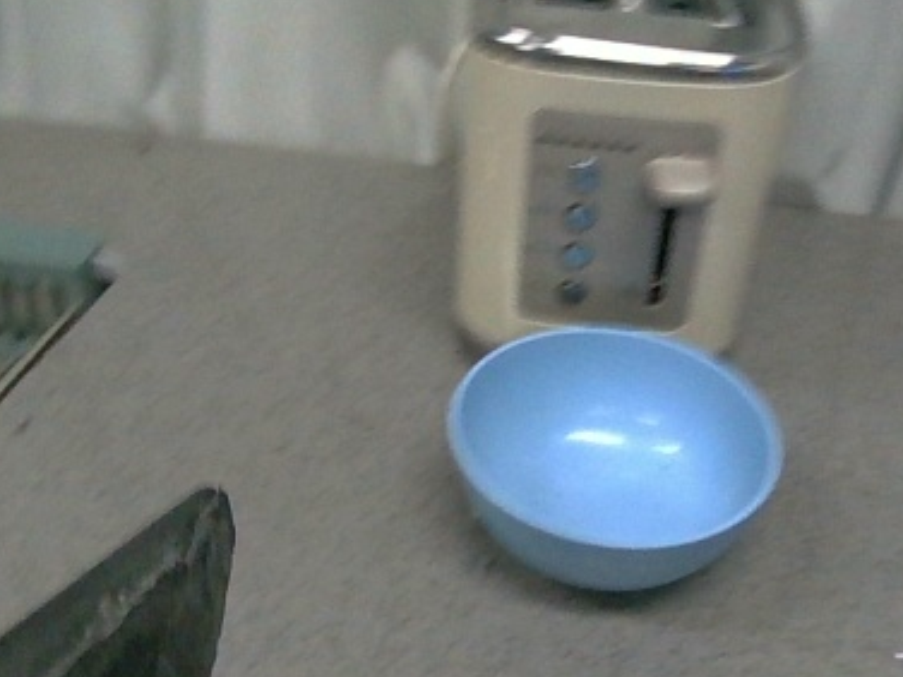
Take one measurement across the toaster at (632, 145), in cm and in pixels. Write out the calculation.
Real span ~ 15.0 cm
Edges: (458, 132), (777, 156)
Span in pixels = sqrt((777 - 458)**2 + (156 - 132)**2) = 320 px
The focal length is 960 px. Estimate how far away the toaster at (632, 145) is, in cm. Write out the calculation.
Depth = focal length * real span / span in pixels = 960 * 15.0 / 320 = 45.0 cm
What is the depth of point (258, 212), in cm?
65.6
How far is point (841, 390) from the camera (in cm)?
52.8
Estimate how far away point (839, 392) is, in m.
0.528
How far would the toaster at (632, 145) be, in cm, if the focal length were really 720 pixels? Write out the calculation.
Depth = focal length * real span / span in pixels = 720 * 15.0 / 320 = 33.8 cm
